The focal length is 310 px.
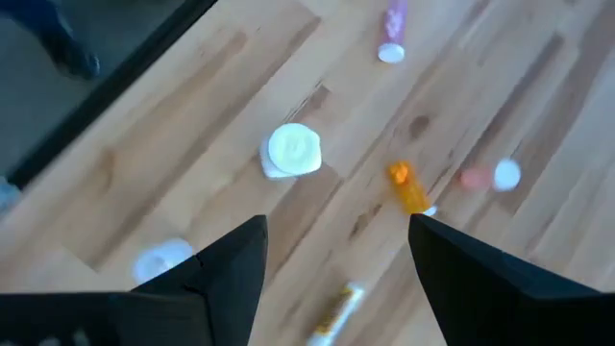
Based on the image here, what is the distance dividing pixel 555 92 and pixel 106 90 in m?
0.504

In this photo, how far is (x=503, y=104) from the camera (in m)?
0.364

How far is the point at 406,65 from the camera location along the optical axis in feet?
1.147

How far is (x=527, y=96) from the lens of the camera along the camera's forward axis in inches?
14.59

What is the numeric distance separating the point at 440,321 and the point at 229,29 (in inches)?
12.85

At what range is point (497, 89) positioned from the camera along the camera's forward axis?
365 mm

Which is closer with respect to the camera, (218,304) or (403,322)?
(218,304)

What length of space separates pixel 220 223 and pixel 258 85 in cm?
14.5

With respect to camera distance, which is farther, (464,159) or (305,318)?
(464,159)

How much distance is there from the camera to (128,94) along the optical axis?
29.9 cm

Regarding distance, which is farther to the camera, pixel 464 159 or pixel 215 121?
pixel 464 159

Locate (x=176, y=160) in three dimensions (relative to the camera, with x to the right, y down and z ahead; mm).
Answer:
(-134, -12, 301)

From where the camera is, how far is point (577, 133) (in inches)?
14.84

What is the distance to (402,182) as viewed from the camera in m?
0.325

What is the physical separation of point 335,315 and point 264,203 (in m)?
0.131

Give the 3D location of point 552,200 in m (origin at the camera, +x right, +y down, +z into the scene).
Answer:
(0.281, 0.032, 0.362)

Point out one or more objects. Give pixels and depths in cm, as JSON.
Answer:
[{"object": "white bottle", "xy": [291, 152], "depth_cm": 23.9}]

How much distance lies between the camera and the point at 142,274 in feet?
0.761
